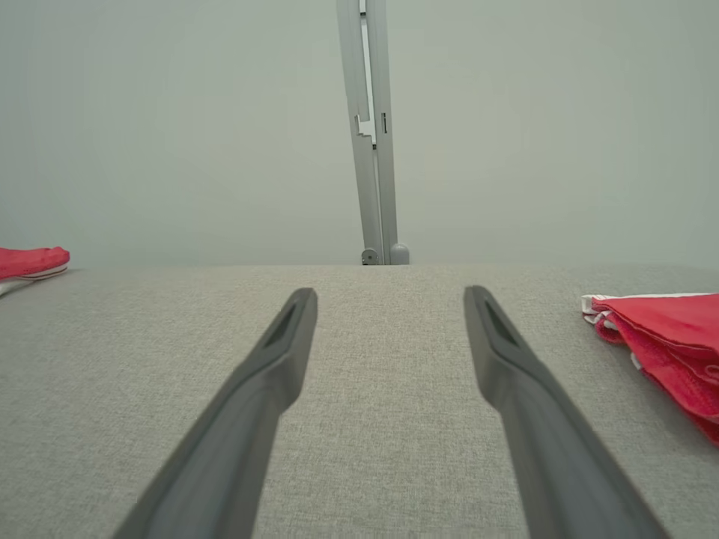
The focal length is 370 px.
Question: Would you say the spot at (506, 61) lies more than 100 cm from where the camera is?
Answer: no

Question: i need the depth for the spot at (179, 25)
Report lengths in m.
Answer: about 0.635 m

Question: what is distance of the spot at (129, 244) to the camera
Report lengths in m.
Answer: about 0.875 m

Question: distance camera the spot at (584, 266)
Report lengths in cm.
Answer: about 41.3 cm

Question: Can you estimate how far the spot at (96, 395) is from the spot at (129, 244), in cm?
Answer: about 69.2 cm

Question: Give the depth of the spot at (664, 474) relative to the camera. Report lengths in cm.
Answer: about 19.3 cm

